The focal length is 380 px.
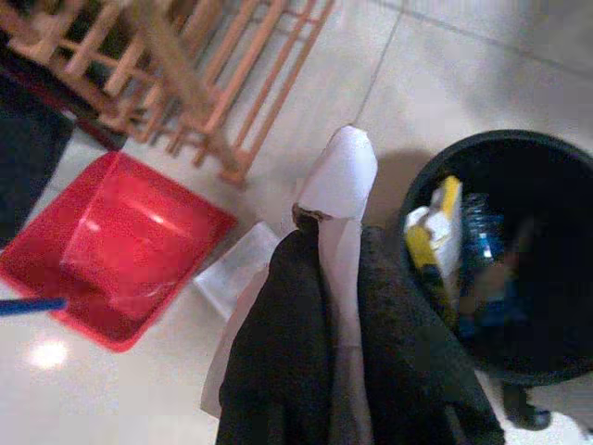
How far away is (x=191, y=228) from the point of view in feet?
2.086

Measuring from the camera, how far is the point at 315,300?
63 mm

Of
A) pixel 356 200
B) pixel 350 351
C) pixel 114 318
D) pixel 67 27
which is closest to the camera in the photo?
pixel 350 351

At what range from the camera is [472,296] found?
51.8 centimetres

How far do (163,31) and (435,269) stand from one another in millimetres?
399

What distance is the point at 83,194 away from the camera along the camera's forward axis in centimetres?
62.7

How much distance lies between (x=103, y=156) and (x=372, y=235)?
0.665 metres

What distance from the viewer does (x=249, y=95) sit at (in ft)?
2.237

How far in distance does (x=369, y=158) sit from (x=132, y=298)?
2.013ft

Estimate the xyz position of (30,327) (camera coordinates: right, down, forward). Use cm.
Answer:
(-45.2, 17.9, 63.1)

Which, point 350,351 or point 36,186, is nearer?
point 350,351

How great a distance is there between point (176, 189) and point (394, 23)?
513 millimetres

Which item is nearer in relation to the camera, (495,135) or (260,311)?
(260,311)

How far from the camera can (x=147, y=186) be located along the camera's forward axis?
647 mm

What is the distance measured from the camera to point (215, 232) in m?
0.633

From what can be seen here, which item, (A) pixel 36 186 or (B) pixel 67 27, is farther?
(A) pixel 36 186

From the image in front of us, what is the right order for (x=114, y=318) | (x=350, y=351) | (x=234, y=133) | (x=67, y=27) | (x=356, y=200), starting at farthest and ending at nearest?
(x=234, y=133) → (x=114, y=318) → (x=67, y=27) → (x=356, y=200) → (x=350, y=351)

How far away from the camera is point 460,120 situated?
27.31 inches

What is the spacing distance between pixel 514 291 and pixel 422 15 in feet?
1.762

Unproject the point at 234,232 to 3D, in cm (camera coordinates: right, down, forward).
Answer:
(-10.9, 1.8, 64.1)

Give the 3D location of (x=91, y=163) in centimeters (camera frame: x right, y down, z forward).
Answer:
(-34.4, -9.6, 62.2)

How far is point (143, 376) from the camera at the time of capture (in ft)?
2.009

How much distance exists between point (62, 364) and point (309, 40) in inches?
27.84
